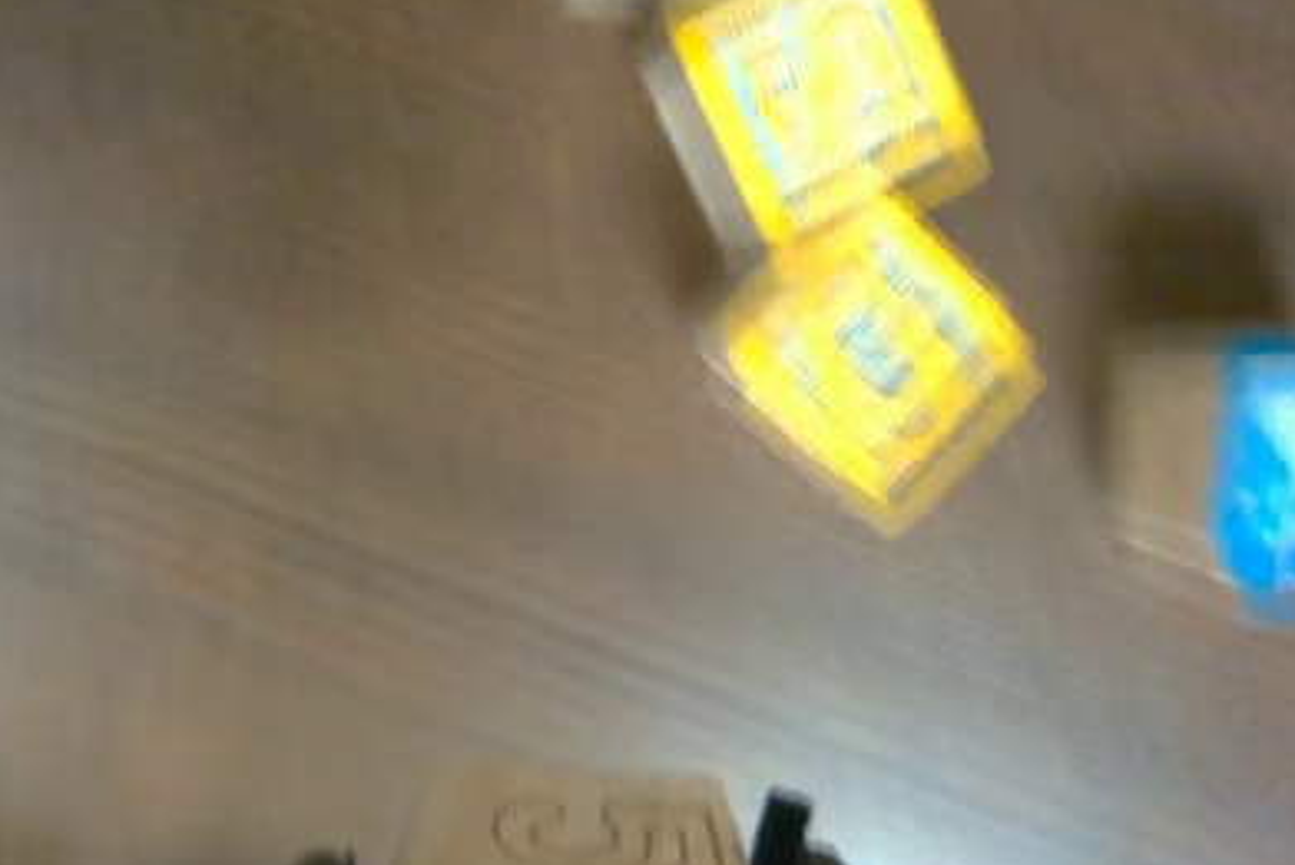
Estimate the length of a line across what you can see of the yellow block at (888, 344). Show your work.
Physical span ~ 2.9 cm
Endpoints: (791, 442), (967, 266)
Span in pixels = sqrt((967 - 791)**2 + (442 - 266)**2) = 249 px
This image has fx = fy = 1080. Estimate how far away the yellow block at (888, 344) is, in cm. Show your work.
Distance = focal length * physical span / span in pixels = 1080 * 2.9 / 249 = 12.6 cm
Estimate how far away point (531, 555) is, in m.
0.16
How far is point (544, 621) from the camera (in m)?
0.17
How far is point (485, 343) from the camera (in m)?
0.16
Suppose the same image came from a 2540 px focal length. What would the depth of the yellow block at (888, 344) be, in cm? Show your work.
Distance = focal length * physical span / span in pixels = 2540 * 2.9 / 249 = 29.6 cm
